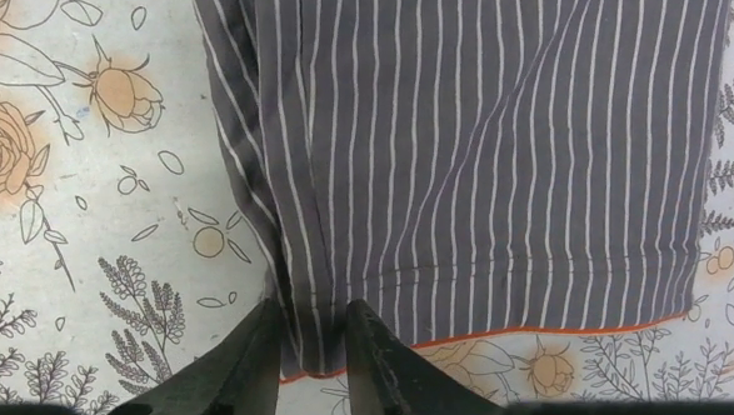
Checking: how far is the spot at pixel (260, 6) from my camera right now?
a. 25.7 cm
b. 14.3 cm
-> b.
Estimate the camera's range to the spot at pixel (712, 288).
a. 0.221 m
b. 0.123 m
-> a.
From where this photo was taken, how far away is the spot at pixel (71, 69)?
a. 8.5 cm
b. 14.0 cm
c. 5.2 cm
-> b.
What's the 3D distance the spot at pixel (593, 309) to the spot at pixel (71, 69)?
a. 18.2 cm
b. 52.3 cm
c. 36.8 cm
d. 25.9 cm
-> a.
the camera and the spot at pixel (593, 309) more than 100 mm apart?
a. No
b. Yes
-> b.
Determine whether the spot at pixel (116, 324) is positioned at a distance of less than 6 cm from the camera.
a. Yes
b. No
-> b.
